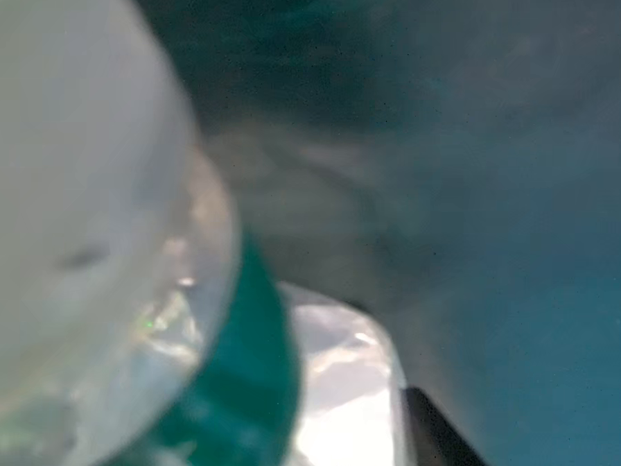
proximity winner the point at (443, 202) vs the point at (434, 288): point at (443, 202)
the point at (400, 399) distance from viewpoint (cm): 10
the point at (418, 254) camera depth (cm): 9
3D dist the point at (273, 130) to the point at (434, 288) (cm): 5
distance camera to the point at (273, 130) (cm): 6
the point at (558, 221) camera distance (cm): 8
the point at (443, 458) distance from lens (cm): 9
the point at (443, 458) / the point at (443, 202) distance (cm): 4
